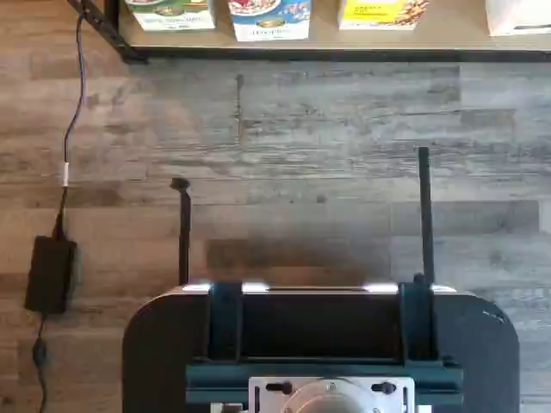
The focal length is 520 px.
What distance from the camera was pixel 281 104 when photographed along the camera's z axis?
0.996 metres

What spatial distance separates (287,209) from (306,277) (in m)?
0.134

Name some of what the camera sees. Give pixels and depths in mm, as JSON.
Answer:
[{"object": "power brick", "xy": [50, 274], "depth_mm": 1009}]

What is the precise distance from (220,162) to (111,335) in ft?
1.302

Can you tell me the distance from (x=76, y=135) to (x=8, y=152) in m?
0.141

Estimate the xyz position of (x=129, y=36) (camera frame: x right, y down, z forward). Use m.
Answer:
(-0.273, -0.320, 0.931)

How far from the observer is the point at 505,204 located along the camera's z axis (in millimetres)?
967

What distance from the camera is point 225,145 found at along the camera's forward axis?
1.003 meters

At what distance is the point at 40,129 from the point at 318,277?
0.620m

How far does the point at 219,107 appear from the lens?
1.005m

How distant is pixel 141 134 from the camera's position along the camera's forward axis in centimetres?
101.6

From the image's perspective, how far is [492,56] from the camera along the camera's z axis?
3.097 ft

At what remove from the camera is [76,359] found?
101.4 cm

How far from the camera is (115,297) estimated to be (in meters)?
1.014

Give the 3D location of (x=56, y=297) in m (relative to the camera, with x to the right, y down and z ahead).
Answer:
(-0.437, 0.157, 1.007)
